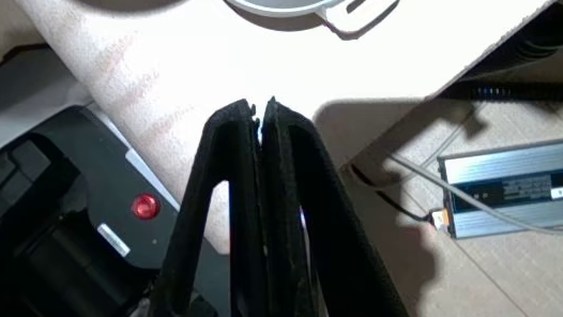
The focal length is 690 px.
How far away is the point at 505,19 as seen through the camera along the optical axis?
7.02 inches

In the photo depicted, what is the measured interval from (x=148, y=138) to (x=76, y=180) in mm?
607

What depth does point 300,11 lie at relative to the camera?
165mm

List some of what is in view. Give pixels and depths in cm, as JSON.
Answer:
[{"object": "silver adapter", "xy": [536, 179], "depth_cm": 91.1}]

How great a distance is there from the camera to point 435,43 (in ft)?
0.588

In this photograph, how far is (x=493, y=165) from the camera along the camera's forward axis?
3.026ft

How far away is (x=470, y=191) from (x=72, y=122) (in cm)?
51.5

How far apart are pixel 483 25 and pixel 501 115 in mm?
794

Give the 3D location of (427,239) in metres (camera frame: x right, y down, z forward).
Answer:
(0.188, 0.108, 0.943)

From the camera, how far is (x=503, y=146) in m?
0.936

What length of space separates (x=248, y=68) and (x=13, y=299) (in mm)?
662

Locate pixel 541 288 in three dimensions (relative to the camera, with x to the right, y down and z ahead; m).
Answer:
(0.328, 0.168, 0.931)

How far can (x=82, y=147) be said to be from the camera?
0.730 metres

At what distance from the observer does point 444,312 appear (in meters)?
0.943

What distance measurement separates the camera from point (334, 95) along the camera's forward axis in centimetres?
18.2
